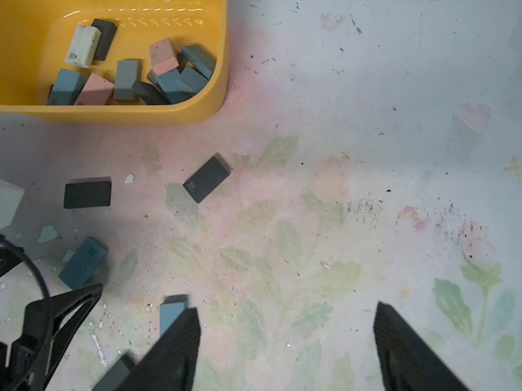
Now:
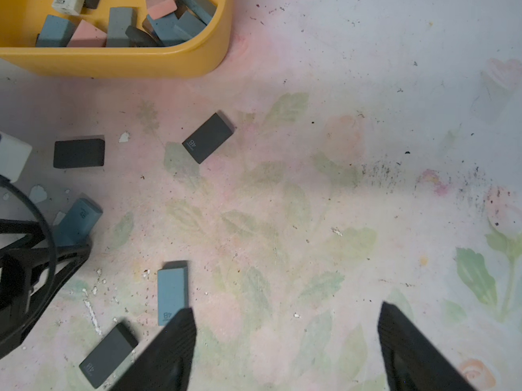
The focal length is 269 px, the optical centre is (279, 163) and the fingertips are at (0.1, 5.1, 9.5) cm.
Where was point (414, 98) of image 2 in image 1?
[393, 140]
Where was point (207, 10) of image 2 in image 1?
[206, 65]
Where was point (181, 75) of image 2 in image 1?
[182, 122]
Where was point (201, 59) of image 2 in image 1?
[201, 109]
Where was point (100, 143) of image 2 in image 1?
[107, 185]
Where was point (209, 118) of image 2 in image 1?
[208, 160]
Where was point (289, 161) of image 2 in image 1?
[280, 199]
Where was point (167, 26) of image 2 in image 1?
[170, 79]
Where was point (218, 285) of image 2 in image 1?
[215, 318]
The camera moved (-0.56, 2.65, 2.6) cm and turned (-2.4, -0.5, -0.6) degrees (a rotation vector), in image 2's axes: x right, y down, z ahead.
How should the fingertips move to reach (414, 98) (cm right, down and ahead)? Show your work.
Same point in image 1: (393, 140)
Lens distortion: small, but non-square pixels can throw off triangulation
Depth by eye ~ 27.3 cm
Right of the camera ~ 13.6 cm
Down from the camera ~ -6.2 cm
Offset = (right, down, depth) - fingertips = (13.6, -6.2, 27.3) - (0.1, 5.1, 9.5) = (13.5, -11.3, 17.8) cm
If I closed now, would that point be between the fingertips? no
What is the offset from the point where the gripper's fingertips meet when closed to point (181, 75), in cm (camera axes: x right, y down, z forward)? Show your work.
Same point in image 1: (182, 122)
Lens distortion: small, but non-square pixels can throw off triangulation
Depth by eye ~ 26.4 cm
Right of the camera ~ -9.7 cm
Down from the camera ~ -8.1 cm
Offset = (right, down, depth) - fingertips = (-9.7, -8.1, 26.4) - (0.1, 5.1, 9.5) = (-9.8, -13.2, 16.9) cm
If I closed now, would that point be between the fingertips? no
